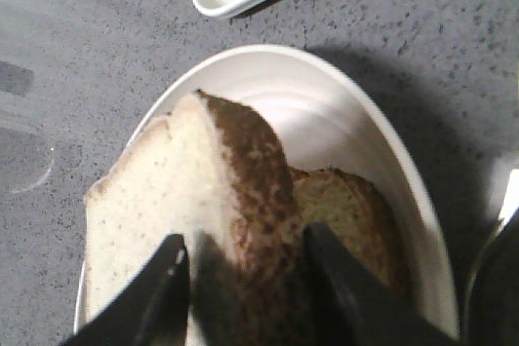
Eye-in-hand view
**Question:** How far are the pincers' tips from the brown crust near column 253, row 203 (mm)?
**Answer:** 18 mm

